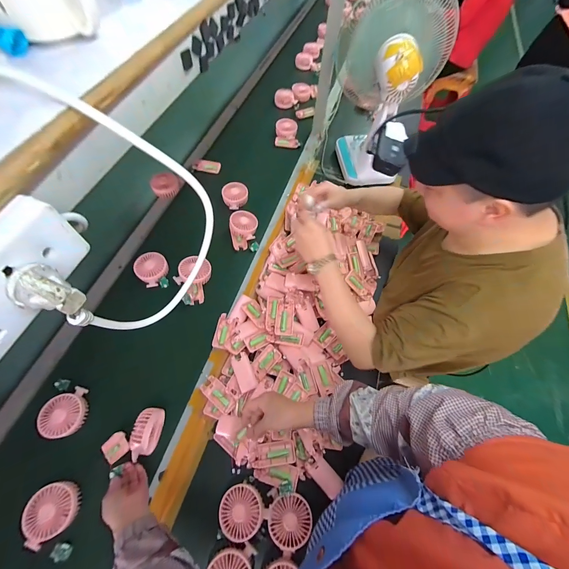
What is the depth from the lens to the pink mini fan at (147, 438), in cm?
58.3
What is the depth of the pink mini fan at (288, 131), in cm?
115.4
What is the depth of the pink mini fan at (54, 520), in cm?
52.9
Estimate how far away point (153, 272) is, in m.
0.783
